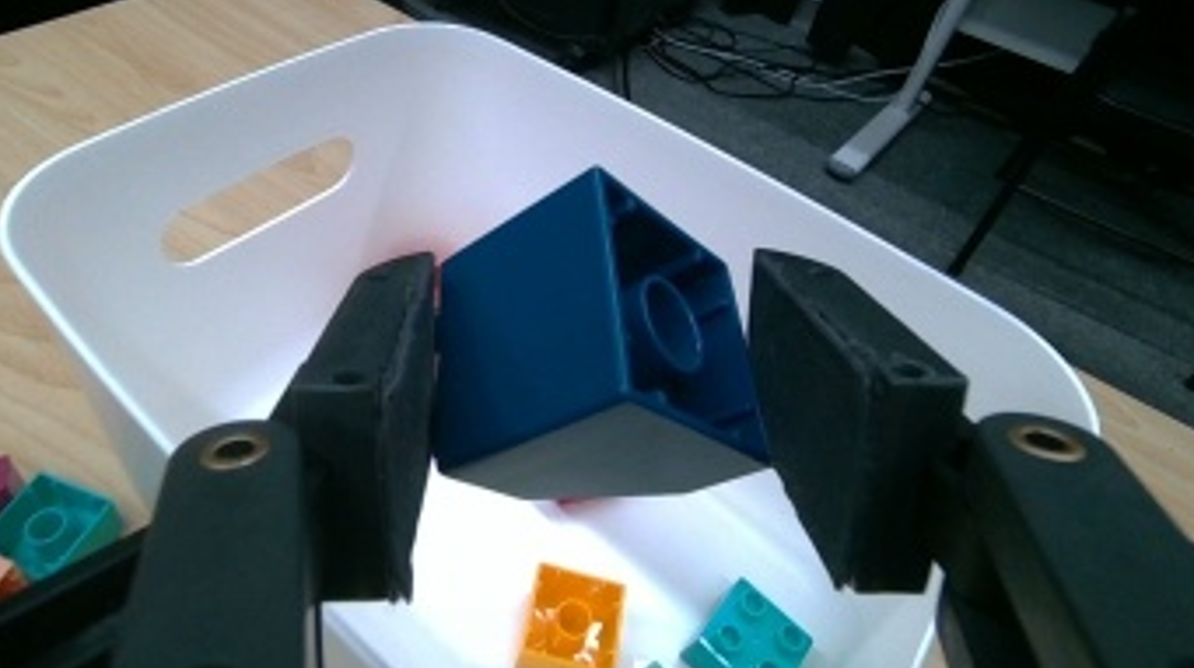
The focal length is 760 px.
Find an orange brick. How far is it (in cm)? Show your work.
Location: (572, 617)
Edge pixels: (528, 617), (622, 628)
Apparent size = √((622 − 528)² + (628 − 617)²) = 95 px
Actual size ≈ 3.2 cm
Distance from the camera = focal length × actual size / apparent size = 760 × 3.2 / 95 = 25.6 cm
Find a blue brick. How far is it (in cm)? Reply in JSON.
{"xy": [586, 337], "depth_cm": 8.6}
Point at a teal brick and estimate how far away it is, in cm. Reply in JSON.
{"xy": [744, 627], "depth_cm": 26.4}
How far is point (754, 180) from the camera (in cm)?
24.8
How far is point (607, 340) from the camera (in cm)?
8.4
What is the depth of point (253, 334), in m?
0.30
